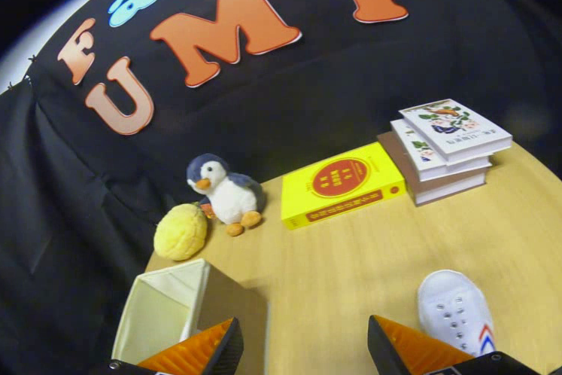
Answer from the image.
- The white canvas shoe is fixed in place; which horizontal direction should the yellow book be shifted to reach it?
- Right.
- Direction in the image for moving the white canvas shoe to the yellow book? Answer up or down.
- Up.
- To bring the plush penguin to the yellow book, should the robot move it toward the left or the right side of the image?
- Right.
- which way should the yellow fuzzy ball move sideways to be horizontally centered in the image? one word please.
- Right.
